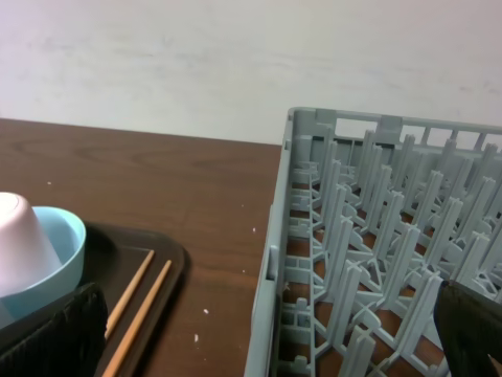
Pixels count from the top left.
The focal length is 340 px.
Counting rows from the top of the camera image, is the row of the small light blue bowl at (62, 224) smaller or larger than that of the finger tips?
Smaller
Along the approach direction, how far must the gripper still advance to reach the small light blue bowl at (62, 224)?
Around 7.9 in
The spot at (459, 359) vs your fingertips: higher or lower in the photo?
Lower
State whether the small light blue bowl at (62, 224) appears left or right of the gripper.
Left
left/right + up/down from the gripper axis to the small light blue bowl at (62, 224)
Left 7.5 in / down 3.6 in
